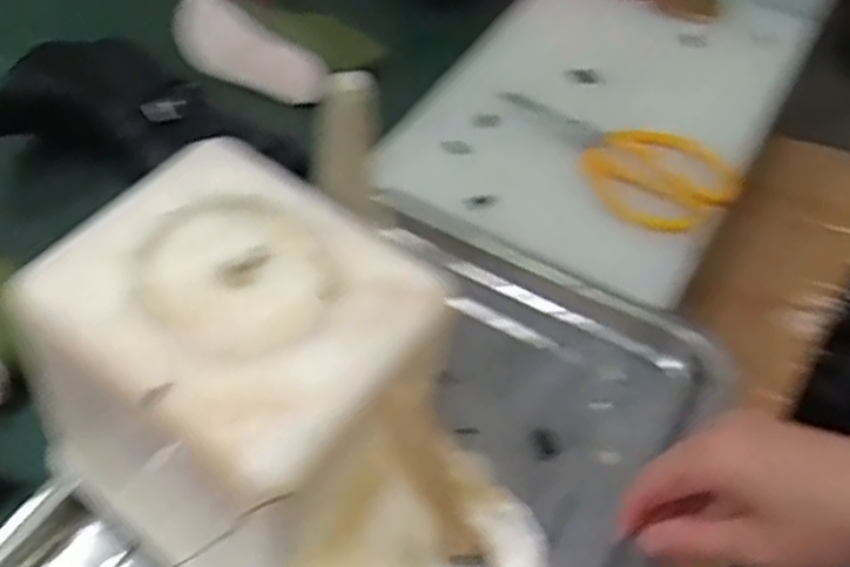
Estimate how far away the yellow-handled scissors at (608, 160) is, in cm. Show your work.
Edges: (501, 98), (719, 156)
Physical span across the view: about 17.3 cm
Span in pixels = sqrt((719 - 501)^2 + (156 - 98)^2) = 226 px
Focal length: about 860 px
Distance from the camera = focal length * physical span / span in pixels = 860 * 17.3 / 226 = 65.8 cm
